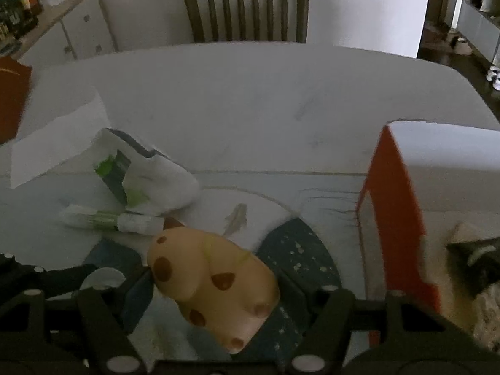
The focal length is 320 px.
I'm about to grab the orange toy at (x=222, y=288). How wide is it (inches)? Format: JSON
Answer: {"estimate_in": 1.6}
